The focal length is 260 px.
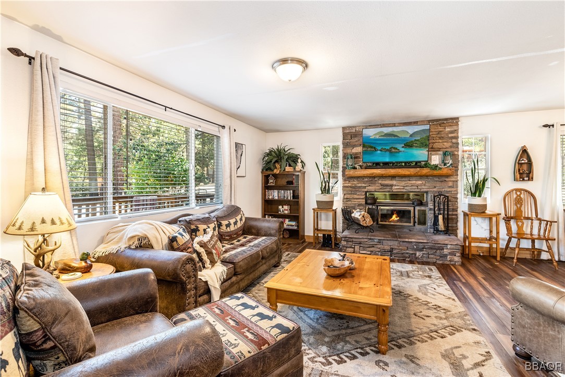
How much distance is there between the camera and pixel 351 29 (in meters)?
1.98

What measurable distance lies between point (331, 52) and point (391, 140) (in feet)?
10.2

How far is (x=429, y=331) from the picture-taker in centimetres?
213

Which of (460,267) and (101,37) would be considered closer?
(101,37)

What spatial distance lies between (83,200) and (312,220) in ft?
13.0

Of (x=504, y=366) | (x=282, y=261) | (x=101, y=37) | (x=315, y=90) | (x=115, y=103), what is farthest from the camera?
(x=282, y=261)

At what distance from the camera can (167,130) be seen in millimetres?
3328

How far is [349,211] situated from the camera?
4758 mm

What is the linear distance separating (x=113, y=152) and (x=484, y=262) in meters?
5.29

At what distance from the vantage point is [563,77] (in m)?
2.86

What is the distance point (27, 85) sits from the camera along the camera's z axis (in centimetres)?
197

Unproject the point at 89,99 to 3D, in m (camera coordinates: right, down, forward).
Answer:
(-1.82, -0.84, 2.44)

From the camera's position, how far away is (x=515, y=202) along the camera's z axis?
169 inches

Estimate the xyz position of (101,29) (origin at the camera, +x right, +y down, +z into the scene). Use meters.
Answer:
(-1.39, -1.22, 2.00)

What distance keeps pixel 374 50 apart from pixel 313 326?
2462 mm

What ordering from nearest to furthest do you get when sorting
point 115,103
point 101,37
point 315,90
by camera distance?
point 101,37 < point 115,103 < point 315,90

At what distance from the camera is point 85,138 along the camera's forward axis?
7.92 ft

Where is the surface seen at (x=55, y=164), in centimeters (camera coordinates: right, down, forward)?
(-177, -19, 202)

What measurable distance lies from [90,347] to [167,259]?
1078 mm

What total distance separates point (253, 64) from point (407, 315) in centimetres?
280

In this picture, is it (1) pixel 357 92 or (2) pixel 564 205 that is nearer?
(1) pixel 357 92

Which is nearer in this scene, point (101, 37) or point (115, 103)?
point (101, 37)

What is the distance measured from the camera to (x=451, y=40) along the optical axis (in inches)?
83.3
